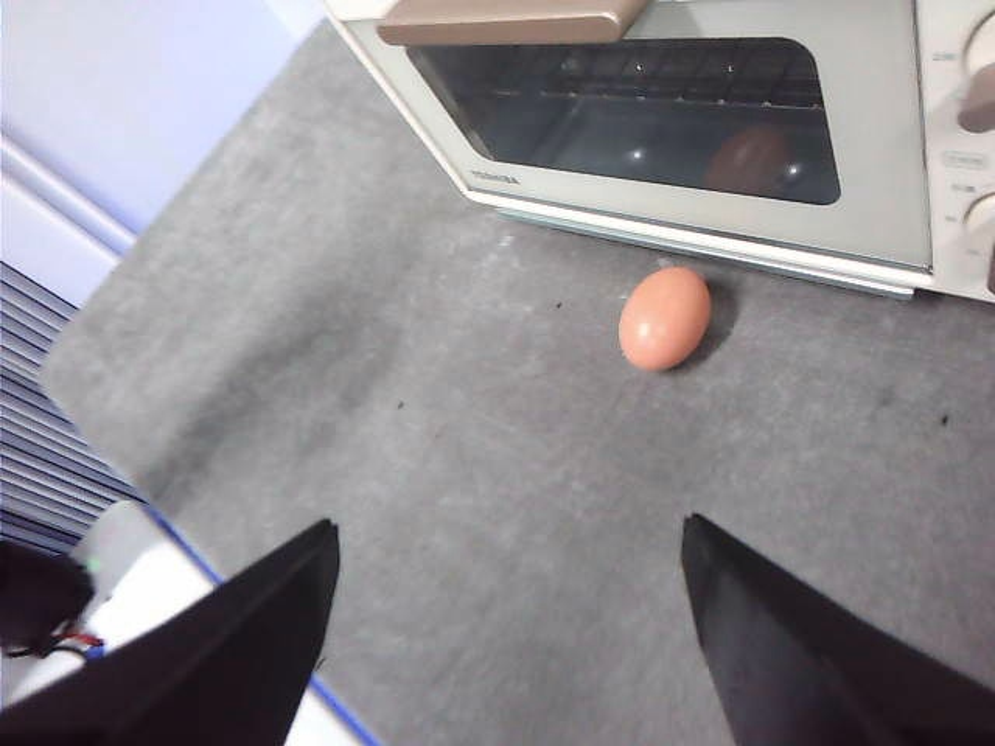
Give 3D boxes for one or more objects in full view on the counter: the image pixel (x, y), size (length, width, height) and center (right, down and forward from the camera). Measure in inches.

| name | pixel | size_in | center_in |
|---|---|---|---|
| brown egg | [666, 317] | [2.1, 1.4, 1.3] | [3.5, -0.9, 14.3] |

